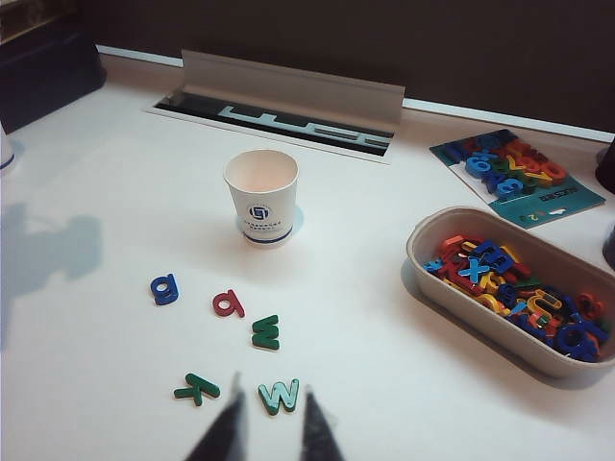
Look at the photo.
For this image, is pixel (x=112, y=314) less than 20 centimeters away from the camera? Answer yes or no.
no
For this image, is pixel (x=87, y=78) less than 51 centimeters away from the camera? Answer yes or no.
no
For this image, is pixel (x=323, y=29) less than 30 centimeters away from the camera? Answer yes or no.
no
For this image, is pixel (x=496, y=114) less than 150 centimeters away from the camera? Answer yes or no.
yes
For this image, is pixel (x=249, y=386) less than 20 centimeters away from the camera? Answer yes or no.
no
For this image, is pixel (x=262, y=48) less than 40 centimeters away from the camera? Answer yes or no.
no
